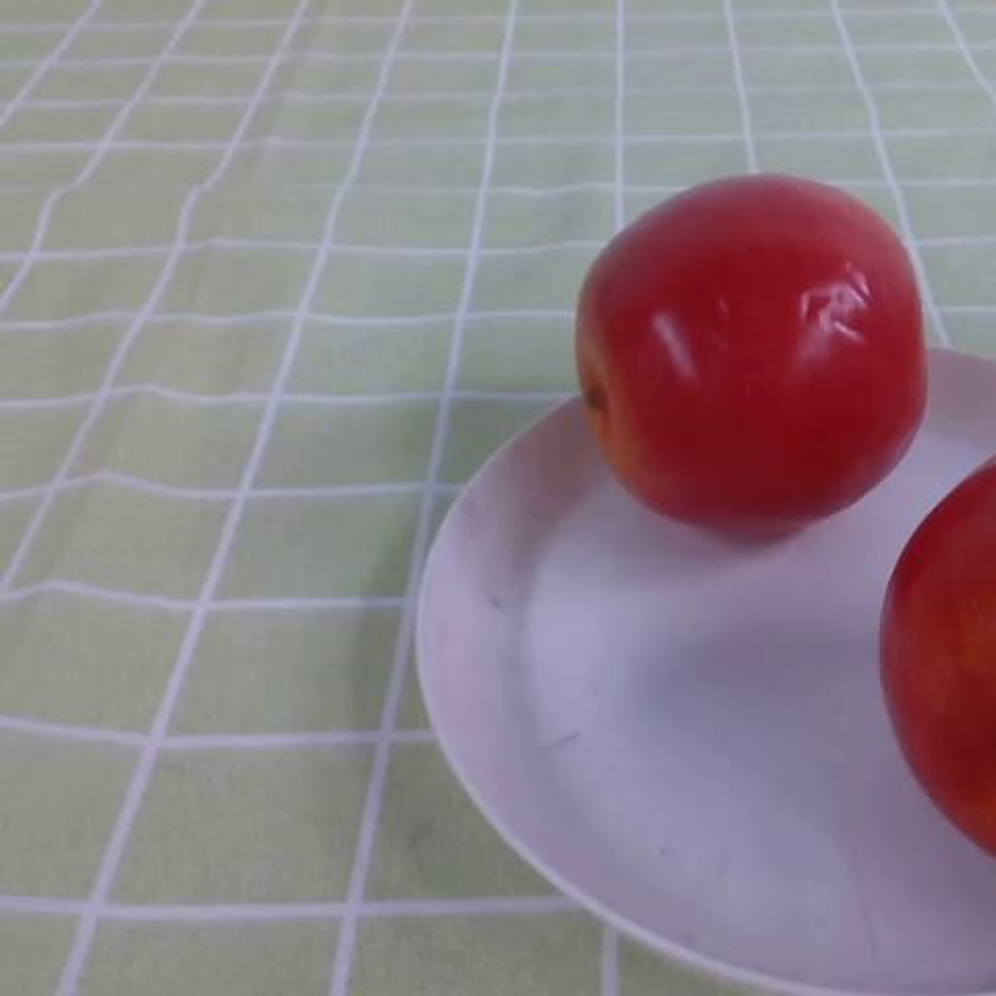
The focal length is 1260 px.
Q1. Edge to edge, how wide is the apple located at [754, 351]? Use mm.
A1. 73 mm

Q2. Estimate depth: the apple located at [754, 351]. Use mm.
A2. 245 mm

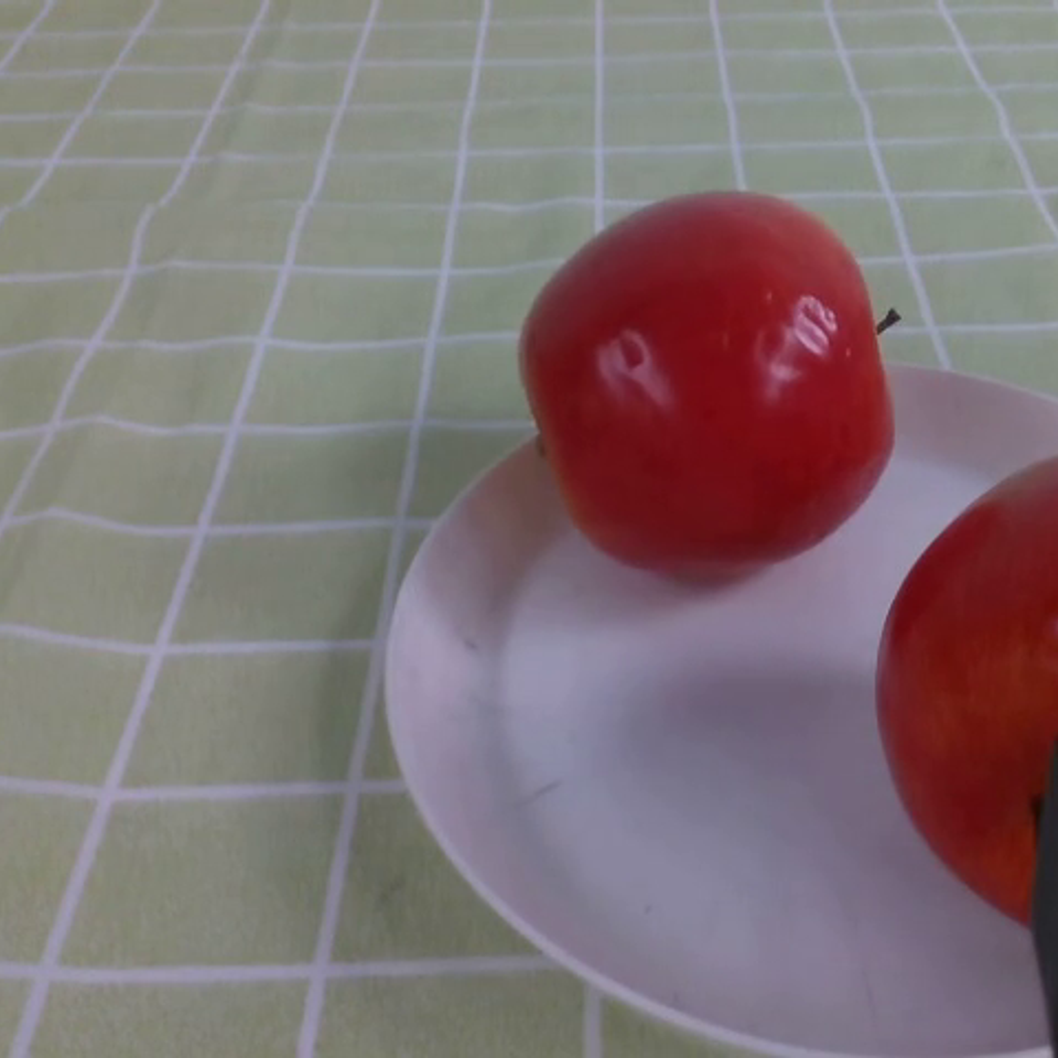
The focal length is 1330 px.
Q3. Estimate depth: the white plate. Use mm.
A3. 268 mm

